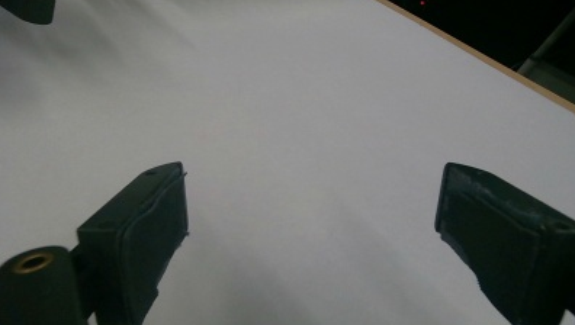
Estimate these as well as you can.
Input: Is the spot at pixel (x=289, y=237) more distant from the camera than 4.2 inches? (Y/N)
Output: Y
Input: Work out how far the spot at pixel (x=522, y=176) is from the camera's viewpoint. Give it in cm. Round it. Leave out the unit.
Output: 23
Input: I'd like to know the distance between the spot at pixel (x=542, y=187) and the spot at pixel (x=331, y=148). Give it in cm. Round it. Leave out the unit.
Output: 16
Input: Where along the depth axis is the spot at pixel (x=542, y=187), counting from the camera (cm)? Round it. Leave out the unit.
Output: 23
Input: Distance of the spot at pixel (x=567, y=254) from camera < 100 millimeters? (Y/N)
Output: Y
